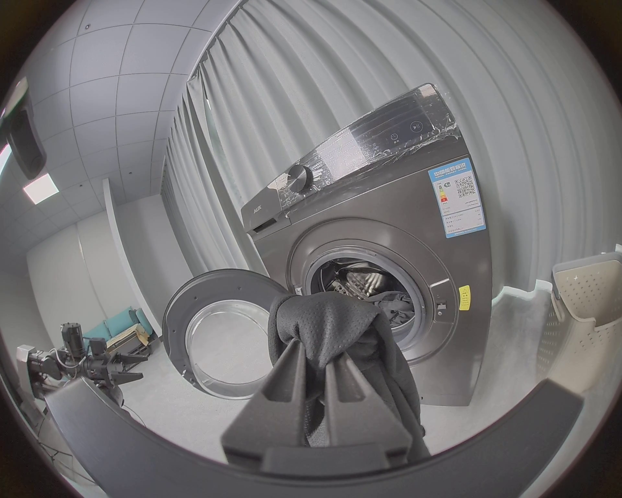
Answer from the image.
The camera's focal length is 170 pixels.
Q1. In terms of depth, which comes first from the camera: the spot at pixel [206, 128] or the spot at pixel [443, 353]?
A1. The spot at pixel [443, 353].

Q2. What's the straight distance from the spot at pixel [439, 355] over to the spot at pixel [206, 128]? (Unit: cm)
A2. 205.1 cm.

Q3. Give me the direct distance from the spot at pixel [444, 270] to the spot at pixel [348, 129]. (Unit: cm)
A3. 29.5 cm.

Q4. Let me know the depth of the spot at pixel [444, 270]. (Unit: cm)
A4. 24.5 cm.

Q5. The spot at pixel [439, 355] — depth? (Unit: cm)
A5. 29.3 cm.

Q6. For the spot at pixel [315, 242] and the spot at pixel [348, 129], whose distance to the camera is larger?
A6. The spot at pixel [315, 242].

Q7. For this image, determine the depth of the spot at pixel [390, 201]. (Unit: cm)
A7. 25.7 cm.

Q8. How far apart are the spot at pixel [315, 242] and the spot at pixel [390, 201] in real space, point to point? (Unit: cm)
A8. 19.9 cm.

